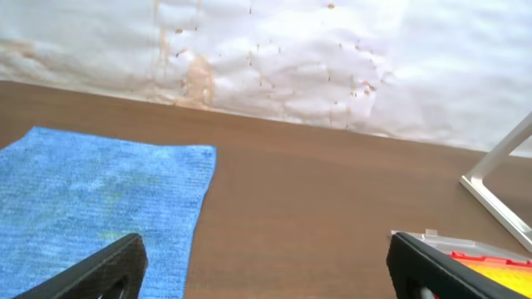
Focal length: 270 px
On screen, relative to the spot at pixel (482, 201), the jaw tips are lower.
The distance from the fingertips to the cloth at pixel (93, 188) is 33 cm.
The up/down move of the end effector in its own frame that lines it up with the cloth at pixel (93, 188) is 12 cm down.
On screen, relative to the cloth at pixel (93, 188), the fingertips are lower.
